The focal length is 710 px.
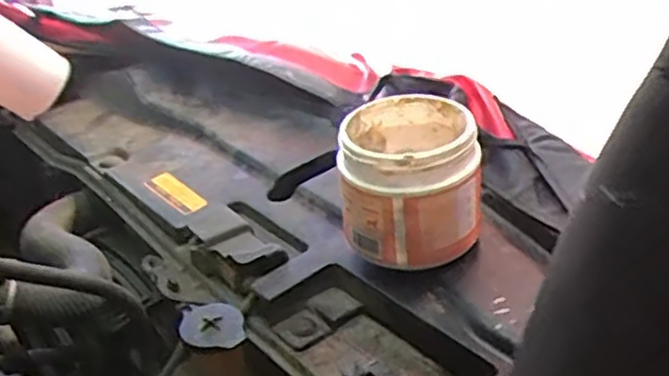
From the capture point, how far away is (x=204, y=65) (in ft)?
2.503

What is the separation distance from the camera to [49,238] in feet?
2.044

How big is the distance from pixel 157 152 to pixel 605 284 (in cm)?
47.8

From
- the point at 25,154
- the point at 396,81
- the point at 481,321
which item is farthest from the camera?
the point at 25,154

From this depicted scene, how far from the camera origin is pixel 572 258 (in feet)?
1.028

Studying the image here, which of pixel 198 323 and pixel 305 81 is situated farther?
pixel 305 81

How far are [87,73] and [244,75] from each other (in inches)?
7.96

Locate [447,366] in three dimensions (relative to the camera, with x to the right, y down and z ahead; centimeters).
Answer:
(7.3, 11.5, 45.7)

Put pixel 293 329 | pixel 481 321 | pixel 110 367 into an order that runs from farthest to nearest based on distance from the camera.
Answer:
1. pixel 110 367
2. pixel 293 329
3. pixel 481 321

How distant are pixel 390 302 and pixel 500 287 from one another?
75 millimetres

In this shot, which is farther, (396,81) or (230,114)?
(230,114)

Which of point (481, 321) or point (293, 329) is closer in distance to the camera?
point (481, 321)

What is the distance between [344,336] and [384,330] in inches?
1.13

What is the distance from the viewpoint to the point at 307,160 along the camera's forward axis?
0.648 metres

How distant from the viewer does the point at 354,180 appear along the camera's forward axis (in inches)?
18.28

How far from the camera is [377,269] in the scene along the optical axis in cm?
49.7

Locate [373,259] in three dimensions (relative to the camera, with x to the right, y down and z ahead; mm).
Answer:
(27, 50, 493)

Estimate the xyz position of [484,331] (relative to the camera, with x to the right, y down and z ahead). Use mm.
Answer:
(93, 89, 441)

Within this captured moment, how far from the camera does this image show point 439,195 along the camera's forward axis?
17.91 inches

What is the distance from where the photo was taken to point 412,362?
469mm

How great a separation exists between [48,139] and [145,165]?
163mm

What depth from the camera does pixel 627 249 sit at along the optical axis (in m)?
0.311

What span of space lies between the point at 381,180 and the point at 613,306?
0.178 meters
